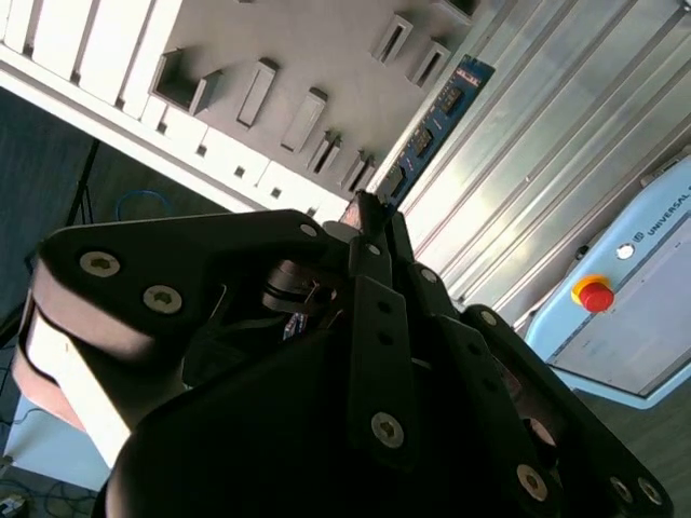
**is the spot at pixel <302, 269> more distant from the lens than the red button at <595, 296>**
No

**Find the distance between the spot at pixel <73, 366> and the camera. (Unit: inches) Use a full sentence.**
The spot at pixel <73, 366> appears at a camera distance of 2.9 in.

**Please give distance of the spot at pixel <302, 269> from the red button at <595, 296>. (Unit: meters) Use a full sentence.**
The Euclidean distance from the spot at pixel <302, 269> to the red button at <595, 296> measures 0.390 m.

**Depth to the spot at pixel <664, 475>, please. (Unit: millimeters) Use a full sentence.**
From where the picture was taken, the spot at pixel <664, 475> is about 2010 mm away.

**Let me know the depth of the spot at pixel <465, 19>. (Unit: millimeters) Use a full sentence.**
Seen from the camera, the spot at pixel <465, 19> lies at a depth of 303 mm.

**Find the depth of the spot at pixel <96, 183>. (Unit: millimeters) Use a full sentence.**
Seen from the camera, the spot at pixel <96, 183> lies at a depth of 1267 mm.

